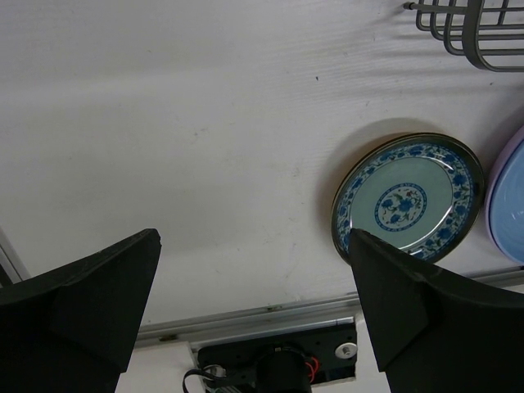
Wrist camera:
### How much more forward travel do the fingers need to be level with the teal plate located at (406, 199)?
11.7 cm

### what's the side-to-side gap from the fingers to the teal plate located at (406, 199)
Right 14.6 cm

